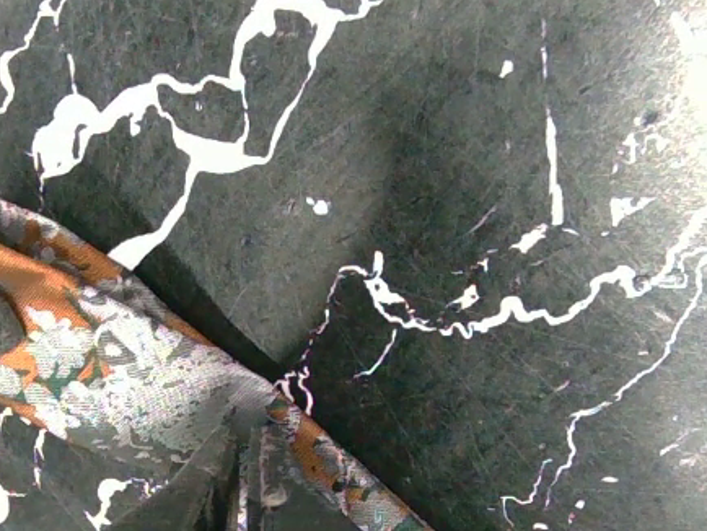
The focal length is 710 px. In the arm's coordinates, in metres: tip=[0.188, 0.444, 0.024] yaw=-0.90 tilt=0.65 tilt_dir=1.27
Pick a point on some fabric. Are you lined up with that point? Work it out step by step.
Fabric: at (111, 377)
Spot straight below the gripper: (256, 427)
Gap right in the image ≈ -0.023 m
Gap up in the image ≈ 0.016 m
Image right, in the arm's axes = (cos(yaw), sin(yaw)) = (cos(-0.90), sin(-0.90)) = (0.622, -0.783)
Image up, in the arm's axes = (-sin(yaw), cos(yaw)) = (0.783, 0.622)
Move = gap right * image right + gap up * image up = -0.023 * (0.622, -0.783) + 0.016 * (0.783, 0.622) = (-0.002, 0.028) m
New position = tip + move = (0.188, 0.444) + (-0.002, 0.028) = (0.186, 0.472) m
Distance to move = sqrt((-0.002)^2 + 0.028^2) = 0.028 m
Lined up (within 0.02 m)? 0.028 >= 0.02, so no
